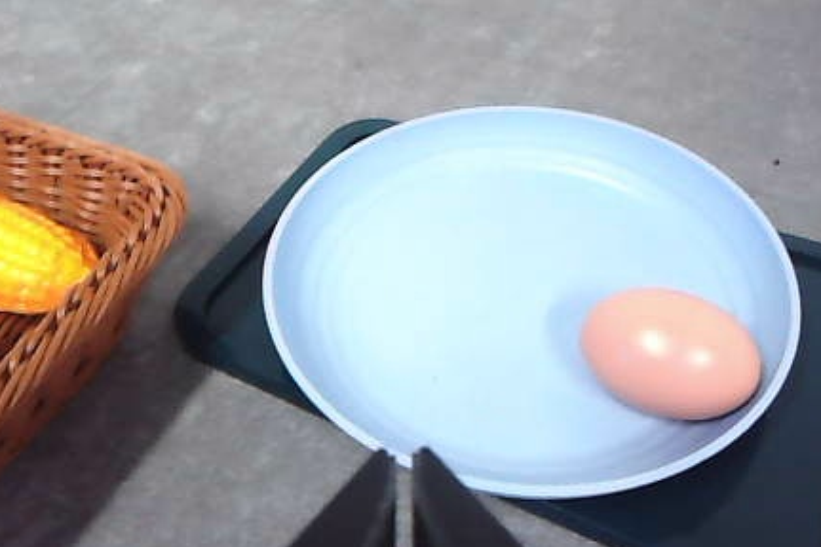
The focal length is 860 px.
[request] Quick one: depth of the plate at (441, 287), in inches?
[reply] 13.8 in
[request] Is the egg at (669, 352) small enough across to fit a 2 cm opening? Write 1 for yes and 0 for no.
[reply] 0
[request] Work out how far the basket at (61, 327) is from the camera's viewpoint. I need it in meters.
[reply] 0.280 m
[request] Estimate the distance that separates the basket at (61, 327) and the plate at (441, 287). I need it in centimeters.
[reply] 14.5 cm
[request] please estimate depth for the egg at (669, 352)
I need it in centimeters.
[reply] 28.1 cm
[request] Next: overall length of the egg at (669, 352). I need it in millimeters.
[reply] 60 mm
